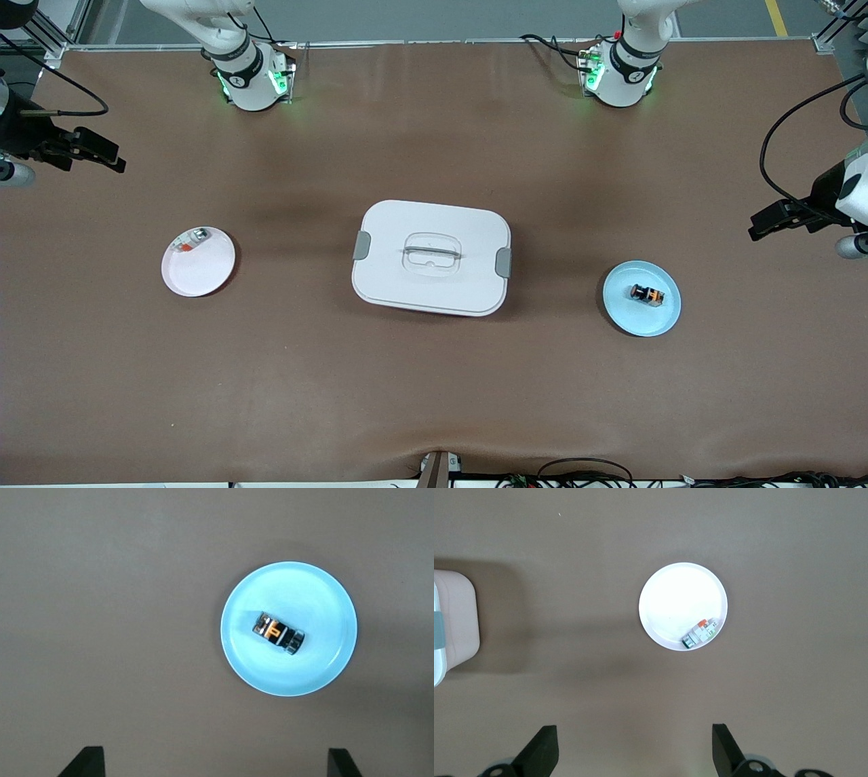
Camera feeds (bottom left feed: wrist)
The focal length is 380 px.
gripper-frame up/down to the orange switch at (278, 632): up: 2.3 cm
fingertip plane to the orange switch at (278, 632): 33.9 cm
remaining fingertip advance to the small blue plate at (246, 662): 37.4 cm
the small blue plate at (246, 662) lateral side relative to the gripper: right
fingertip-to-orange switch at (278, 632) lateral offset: right: 6.0 cm
